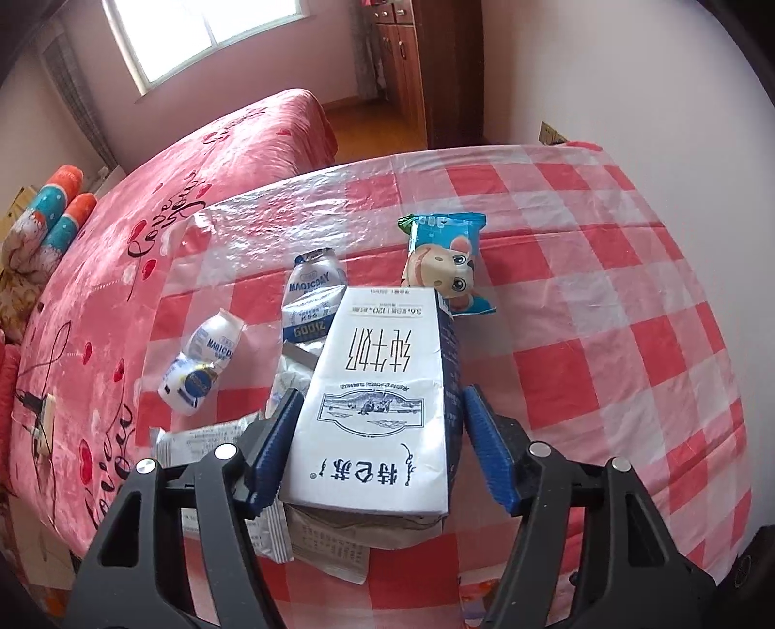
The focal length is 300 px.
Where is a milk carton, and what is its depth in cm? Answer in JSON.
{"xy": [382, 411], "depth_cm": 9.8}
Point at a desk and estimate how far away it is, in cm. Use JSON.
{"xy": [605, 338], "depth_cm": 18.0}
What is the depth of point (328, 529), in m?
0.132
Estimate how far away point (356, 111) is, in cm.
181.6
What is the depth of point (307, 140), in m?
0.812
